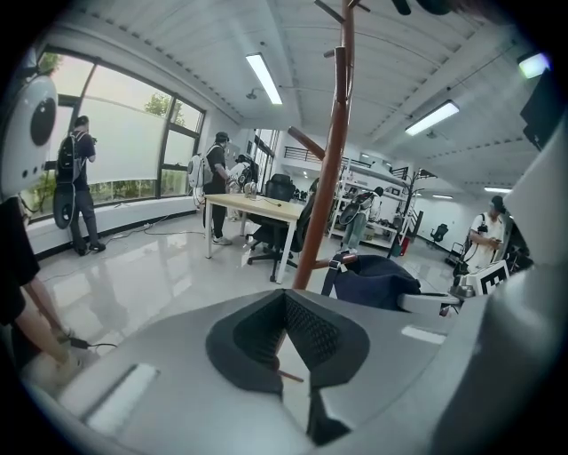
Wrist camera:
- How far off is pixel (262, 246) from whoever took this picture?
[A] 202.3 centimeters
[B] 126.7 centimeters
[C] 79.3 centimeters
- [A]
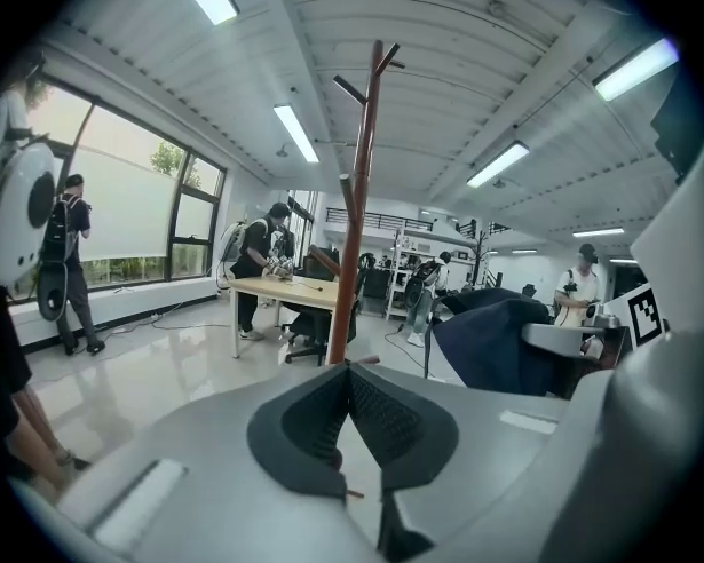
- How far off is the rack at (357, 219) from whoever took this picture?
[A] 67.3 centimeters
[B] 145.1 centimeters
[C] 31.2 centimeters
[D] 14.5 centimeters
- [C]
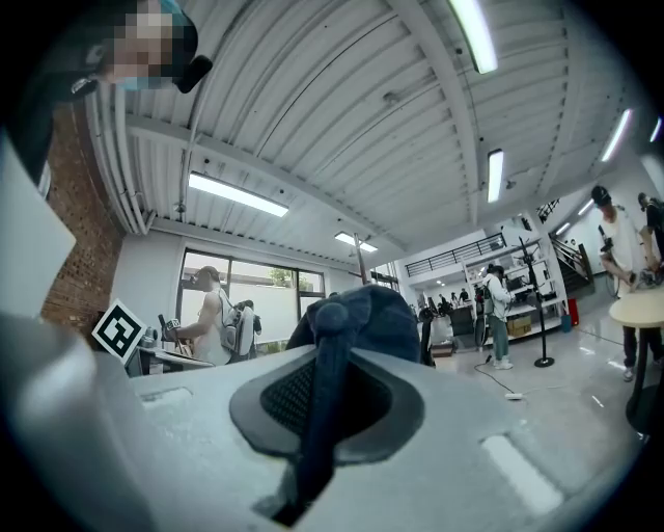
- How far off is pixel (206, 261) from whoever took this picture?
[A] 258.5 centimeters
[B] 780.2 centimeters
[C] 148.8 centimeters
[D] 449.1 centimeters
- [A]
